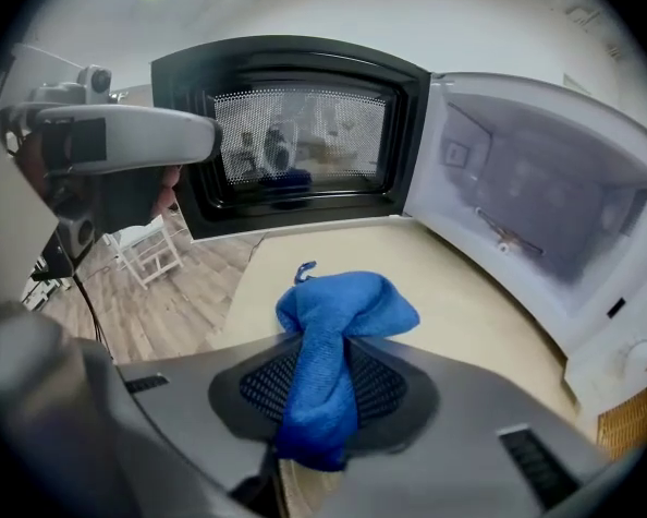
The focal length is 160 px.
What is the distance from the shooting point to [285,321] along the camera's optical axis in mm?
117

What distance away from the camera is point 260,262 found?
0.648 ft

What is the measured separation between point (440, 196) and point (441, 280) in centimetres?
19.0

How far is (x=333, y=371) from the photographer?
0.092 meters

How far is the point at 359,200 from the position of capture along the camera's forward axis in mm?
237

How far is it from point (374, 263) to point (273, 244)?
13.7 cm

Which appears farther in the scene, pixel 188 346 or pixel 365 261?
pixel 188 346

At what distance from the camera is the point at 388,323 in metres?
0.103

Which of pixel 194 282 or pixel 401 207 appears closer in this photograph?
pixel 401 207

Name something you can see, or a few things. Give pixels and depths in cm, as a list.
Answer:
- cloth (330, 348): 9.6 cm

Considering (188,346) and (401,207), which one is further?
(188,346)

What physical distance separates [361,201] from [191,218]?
242 millimetres

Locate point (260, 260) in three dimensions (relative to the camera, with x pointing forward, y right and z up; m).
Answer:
(0.200, -0.079, -0.002)

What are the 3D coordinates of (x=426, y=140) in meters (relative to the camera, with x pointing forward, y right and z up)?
(0.189, 0.155, 0.178)

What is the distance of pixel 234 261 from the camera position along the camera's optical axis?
131.1 cm

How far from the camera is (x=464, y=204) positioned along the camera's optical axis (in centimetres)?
28.4

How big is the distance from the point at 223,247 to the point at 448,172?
169.2 cm

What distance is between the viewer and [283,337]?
0.097m
